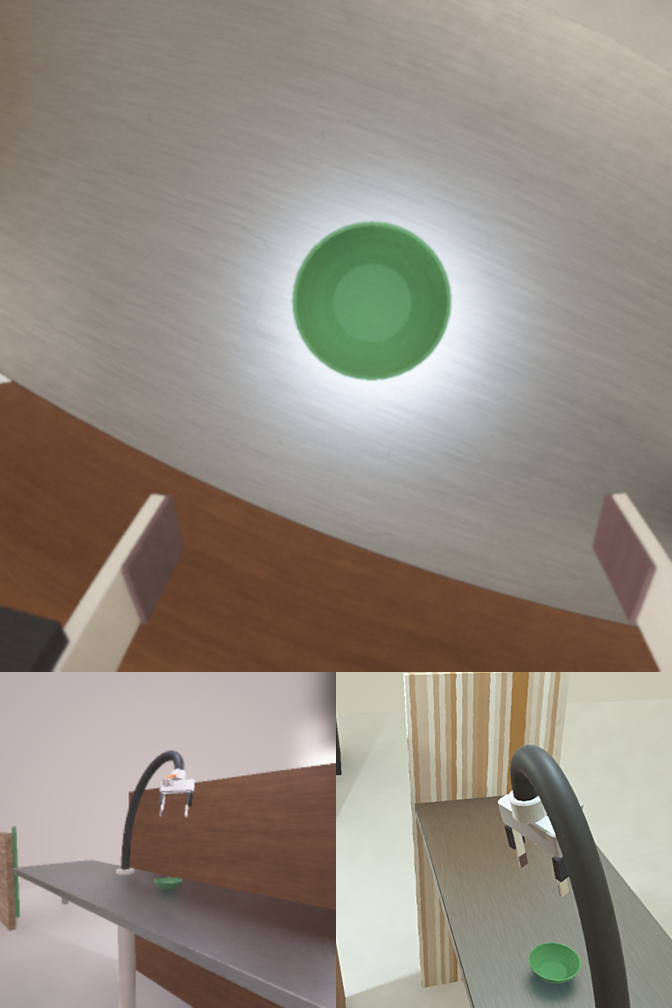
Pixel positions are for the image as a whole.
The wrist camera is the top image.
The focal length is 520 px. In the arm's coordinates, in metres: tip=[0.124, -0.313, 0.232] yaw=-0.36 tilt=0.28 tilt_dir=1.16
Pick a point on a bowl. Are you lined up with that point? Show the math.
Bowl: pixel (371, 301)
Spot straight below the gripper: (383, 390)
Gap right in the picture ≈ -0.008 m
Gap up in the picture ≈ 0.067 m
Picture right, in the arm's axes = (cos(yaw), sin(yaw)) = (cos(-0.36), sin(-0.36)) = (0.936, -0.352)
Picture up, in the arm's axes = (-sin(yaw), cos(yaw)) = (0.352, 0.936)
Move = gap right · picture right + gap up · picture up = -0.008 · (0.936, -0.352) + 0.067 · (0.352, 0.936) = (0.016, 0.066) m
New position = tip + move = (0.124, -0.313) + (0.016, 0.066) = (0.140, -0.247) m
Distance to move = √(0.016² + 0.066²) = 0.068 m
Lined up (within 0.02 m)? 0.068 ≥ 0.02, so no
